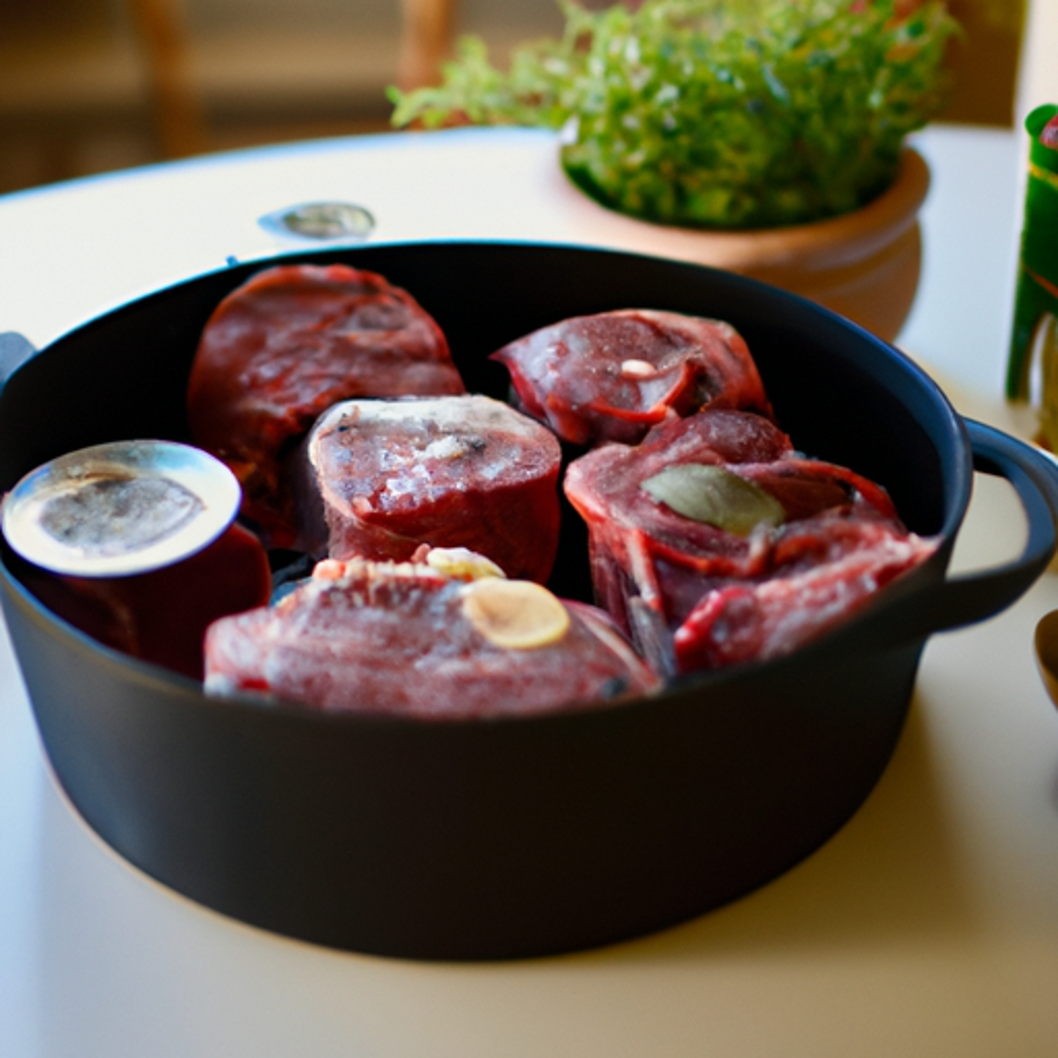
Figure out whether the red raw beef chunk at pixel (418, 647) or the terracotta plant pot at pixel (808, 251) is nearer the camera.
The closer one is the red raw beef chunk.
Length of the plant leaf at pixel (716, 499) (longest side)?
4.2 centimeters end to end.
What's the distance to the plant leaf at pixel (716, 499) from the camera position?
Somewhere near 56.1 centimeters.
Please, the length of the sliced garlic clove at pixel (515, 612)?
I'd guess 2.8 centimeters.
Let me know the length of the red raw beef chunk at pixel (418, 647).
Approximately 11.6 centimeters.
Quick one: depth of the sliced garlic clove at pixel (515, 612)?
Estimated at 51.7 centimeters.
